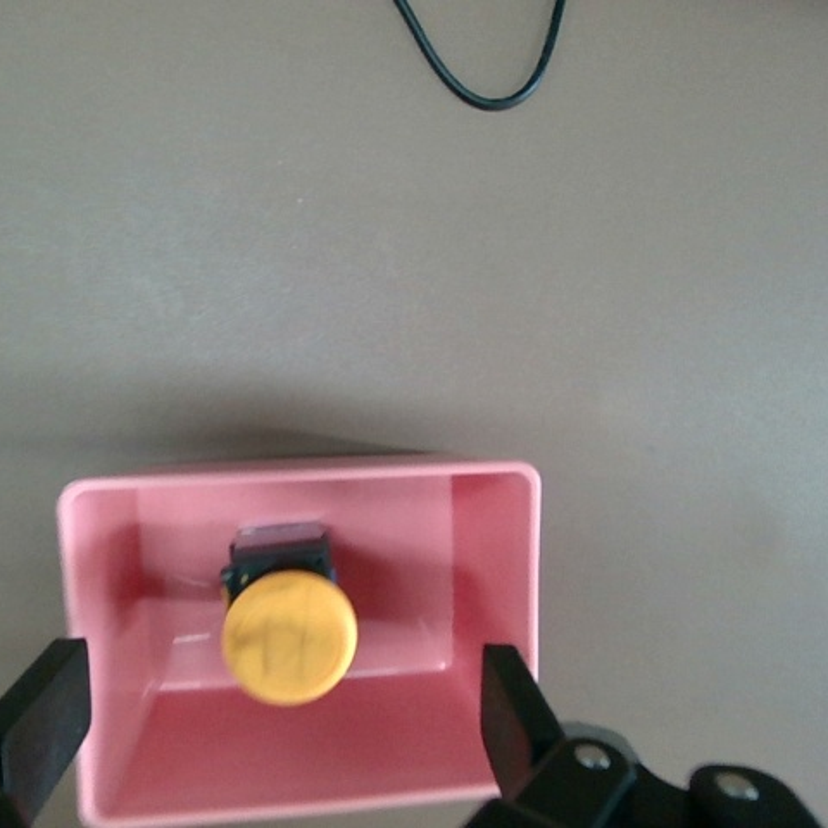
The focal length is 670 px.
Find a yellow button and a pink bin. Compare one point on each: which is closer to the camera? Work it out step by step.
Yellow button: at (287, 635), depth ≈ 18.7 cm
Pink bin: at (495, 570), depth ≈ 23.8 cm
Comparison: 18.7 < 23.8
Closer to the camera: yellow button
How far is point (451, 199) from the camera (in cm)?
26.6
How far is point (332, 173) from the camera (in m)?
0.260
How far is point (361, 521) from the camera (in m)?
0.272
